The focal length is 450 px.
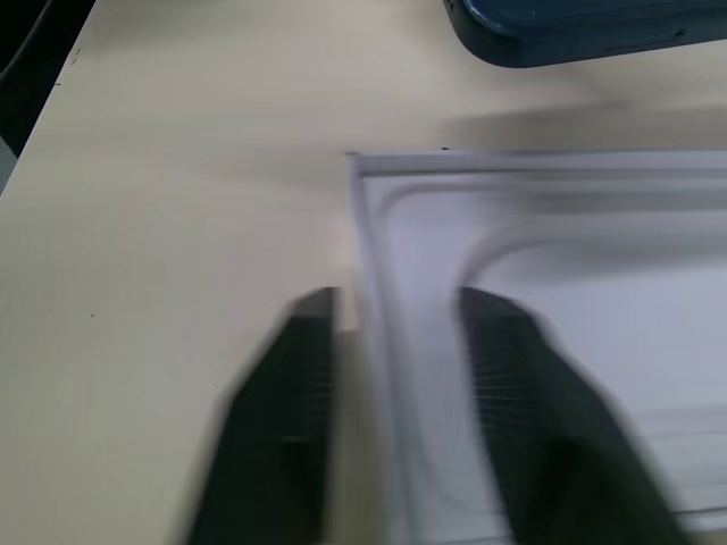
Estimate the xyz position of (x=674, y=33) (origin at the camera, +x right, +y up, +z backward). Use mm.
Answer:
(68, 52, -97)

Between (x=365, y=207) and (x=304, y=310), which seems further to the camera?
(x=365, y=207)

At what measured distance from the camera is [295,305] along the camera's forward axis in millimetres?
86

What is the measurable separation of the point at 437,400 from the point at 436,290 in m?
0.027

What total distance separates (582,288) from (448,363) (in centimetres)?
4.1

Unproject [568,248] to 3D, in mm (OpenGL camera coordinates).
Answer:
(55, 6, -117)

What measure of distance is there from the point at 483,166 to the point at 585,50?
1.54 inches

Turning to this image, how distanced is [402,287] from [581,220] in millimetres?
55

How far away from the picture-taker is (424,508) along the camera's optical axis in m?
0.081

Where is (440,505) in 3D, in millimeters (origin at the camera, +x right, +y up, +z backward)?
(15, -43, -81)

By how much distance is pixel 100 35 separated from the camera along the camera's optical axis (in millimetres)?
182

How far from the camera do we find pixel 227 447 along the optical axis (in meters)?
0.063

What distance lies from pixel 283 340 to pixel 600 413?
5.0 cm

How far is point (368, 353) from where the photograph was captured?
0.098 metres

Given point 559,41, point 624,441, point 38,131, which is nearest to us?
point 624,441

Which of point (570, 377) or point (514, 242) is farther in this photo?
point (514, 242)

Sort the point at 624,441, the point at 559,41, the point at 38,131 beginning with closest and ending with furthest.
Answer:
the point at 624,441 → the point at 559,41 → the point at 38,131

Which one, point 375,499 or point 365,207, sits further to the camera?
point 365,207

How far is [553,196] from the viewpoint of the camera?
0.409 feet

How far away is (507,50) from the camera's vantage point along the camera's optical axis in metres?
0.094

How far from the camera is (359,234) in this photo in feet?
0.381

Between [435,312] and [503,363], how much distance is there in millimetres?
33

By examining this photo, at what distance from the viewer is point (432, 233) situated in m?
0.117
